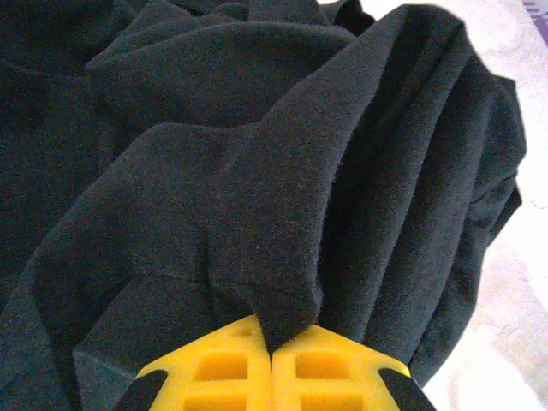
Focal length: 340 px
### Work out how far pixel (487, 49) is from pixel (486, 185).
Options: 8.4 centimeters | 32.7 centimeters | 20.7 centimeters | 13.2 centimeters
32.7 centimeters

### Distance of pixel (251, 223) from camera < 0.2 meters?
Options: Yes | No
Yes

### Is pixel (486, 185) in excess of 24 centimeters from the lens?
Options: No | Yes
No

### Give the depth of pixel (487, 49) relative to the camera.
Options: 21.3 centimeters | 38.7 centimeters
38.7 centimeters

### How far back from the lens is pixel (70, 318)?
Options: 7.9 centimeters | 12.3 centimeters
12.3 centimeters

